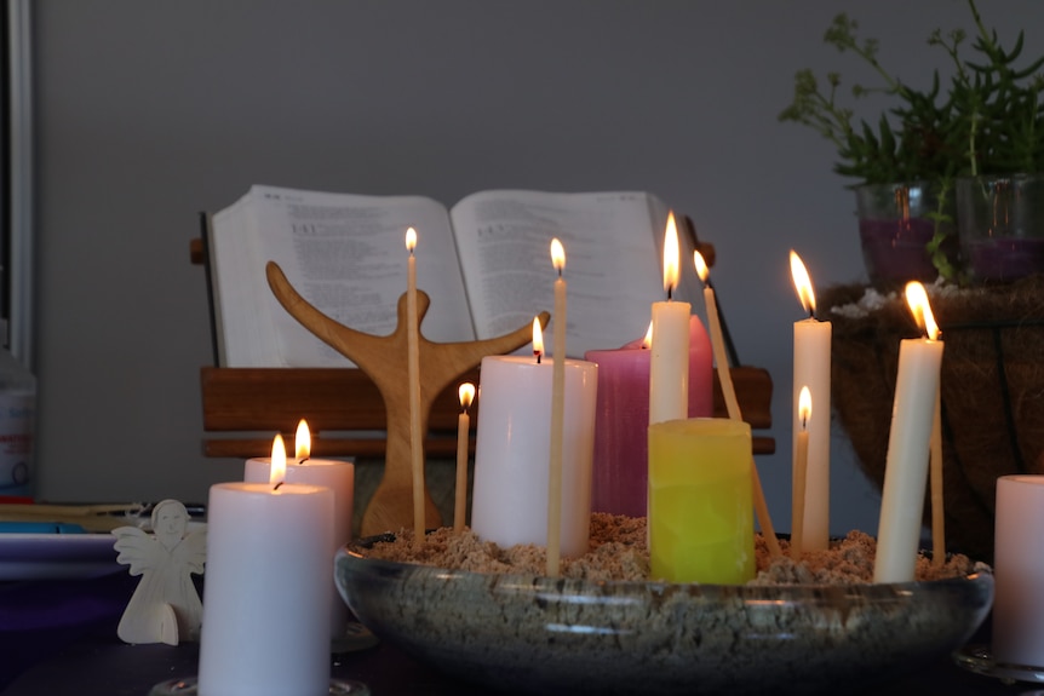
**Work out whether the open book at [452, 265] or the white pillar candle at [907, 447] is the more distant one.
(A) the open book
(B) the white pillar candle**
A

**wondering how long the white pillar candle at [907, 447] is
(A) 24.4 centimetres
(B) 12.9 centimetres**
B

**Camera distance of the wooden book stand at [365, 403]?
(A) 129.5 centimetres
(B) 247.4 centimetres**
A

